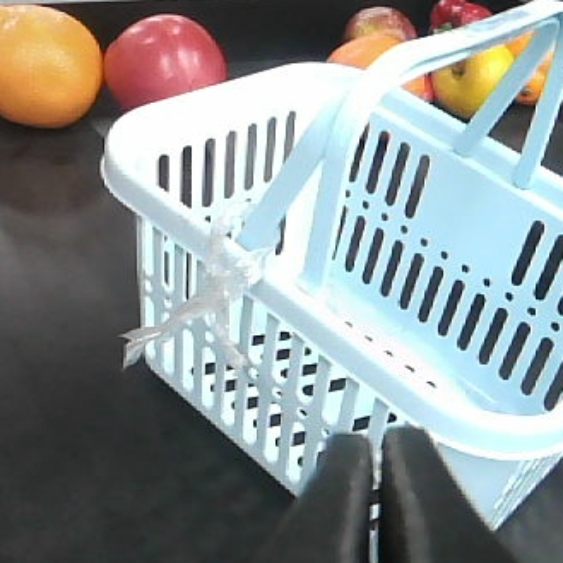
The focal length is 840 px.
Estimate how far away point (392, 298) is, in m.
0.563
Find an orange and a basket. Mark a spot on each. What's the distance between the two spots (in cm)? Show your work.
Orange: pixel (38, 62), depth: about 63.1 cm
Basket: pixel (414, 276), depth: about 56.6 cm
Offset in the image plane: about 32.0 cm
Depth offset = 63.1 - 56.6 = 6.5 cm
Straight-line distance = sqrt(offset in the image plane^2 + depth offset^2) = sqrt(32.0^2 + 6.5^2) = 32.7 cm
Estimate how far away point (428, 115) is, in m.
0.504
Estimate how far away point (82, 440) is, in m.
0.454
